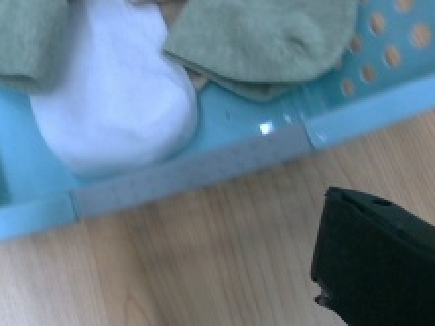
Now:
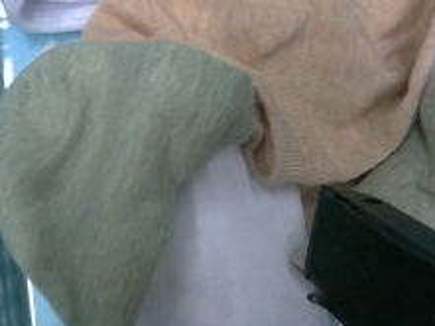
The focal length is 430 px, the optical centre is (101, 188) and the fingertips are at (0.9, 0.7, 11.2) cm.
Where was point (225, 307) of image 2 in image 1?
[119, 77]
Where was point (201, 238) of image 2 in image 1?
[96, 37]
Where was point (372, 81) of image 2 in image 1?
out of view
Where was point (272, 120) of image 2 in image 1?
out of view
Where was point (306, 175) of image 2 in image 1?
out of view
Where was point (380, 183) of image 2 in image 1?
out of view
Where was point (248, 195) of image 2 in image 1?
[125, 11]
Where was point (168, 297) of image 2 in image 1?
[79, 74]
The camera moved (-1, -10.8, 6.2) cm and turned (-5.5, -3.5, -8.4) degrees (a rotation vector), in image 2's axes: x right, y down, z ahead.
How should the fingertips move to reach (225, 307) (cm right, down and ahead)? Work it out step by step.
Same point in image 1: (119, 77)
Lens distortion: small
With the camera's turn undone = (119, 77) rotated by (5.5, 3.5, 8.4) degrees = (166, 37)
Disparity in y = 37 − 307 = -270 px
Pixels from centre = 37 − 188 = -151 px
Depth = (focal length × move down − pixels from centre × move ahead) / disparity = (430 × (-10.8) − (-151) × 6.2) / (-270) = (-4644 − (-936.2)) / (-270) = -3707.8 / (-270) = 13.7 cm
Right of the camera = (x − centre x) × depth / focal length = (225 − 101) × 13.7 / 430 = 4.0 cm
Down from the camera = (y − centre y) × depth / focal length = (307 − 188) × 13.7 / 430 = 3.8 cm
From the fingertips = (right, down, depth) − fingertips = (4.0, 3.8, 13.7) − (0.9, 0.7, 11.2) = (3.1, 3.1, 2.5) cm
If I closed now, would that point be between the fingertips? no
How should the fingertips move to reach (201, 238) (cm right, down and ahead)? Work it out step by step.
Same point in image 1: (96, 37)
Lens distortion: small
With the camera's turn undone = (96, 37) rotated by (5.5, 3.5, 8.4) degrees = (149, -9)
Disparity in y = -9 − 238 = -247 px
Pixels from centre = -9 − 188 = -197 px
Depth = (focal length × move down − pixels from centre × move ahead) / disparity = (430 × (-10.8) − (-197) × 6.2) / (-247) = (-4644 − (-1221.4)) / (-247) = -3422.6 / (-247) = 13.9 cm
Right of the camera = (x − centre x) × depth / focal length = (201 − 101) × 13.9 / 430 = 3.2 cm
Down from the camera = (y − centre y) × depth / focal length = (238 − 188) × 13.9 / 430 = 1.6 cm
From the fingertips = (right, down, depth) − fingertips = (3.2, 1.6, 13.9) − (0.9, 0.7, 11.2) = (2.3, 0.9, 2.7) cm
If I closed now, would that point be between the fingertips? no
